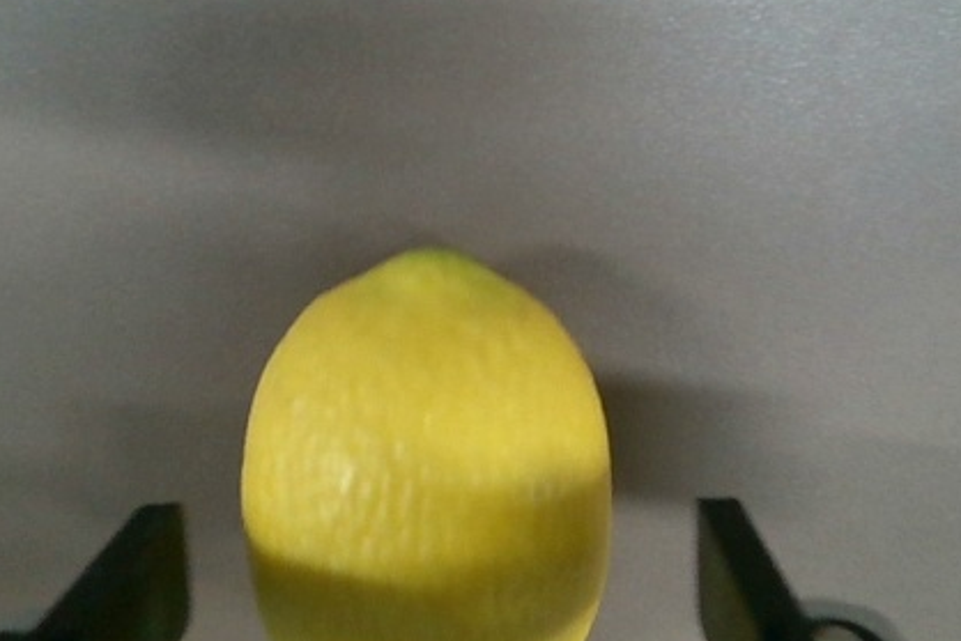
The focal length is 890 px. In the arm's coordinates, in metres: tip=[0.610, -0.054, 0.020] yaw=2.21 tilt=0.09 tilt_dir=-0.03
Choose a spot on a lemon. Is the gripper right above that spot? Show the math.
Lemon: at (431, 499)
Going straight down, the gripper lands at: (443, 515)
Offset right in the image ~ 0.003 m
Offset up in the image ~ 0.024 m
Image right, in the arm's axes = (cos(yaw), sin(yaw)) = (cos(2.21), sin(2.21)) = (-0.597, 0.803)
Image up, in the arm's axes = (-sin(yaw), cos(yaw)) = (-0.803, -0.597)
Move = offset right * image right + offset up * image up = 0.003 * (-0.597, 0.803) + 0.024 * (-0.803, -0.597) = (-0.021, -0.012) m
New position = tip + move = (0.610, -0.054) + (-0.021, -0.012) = (0.589, -0.066) m
Length of the move = sqrt((-0.021)**2 + (-0.012)**2) = 0.024 m
Lined up (within 0.02 m)? 0.024 >= 0.02, so no
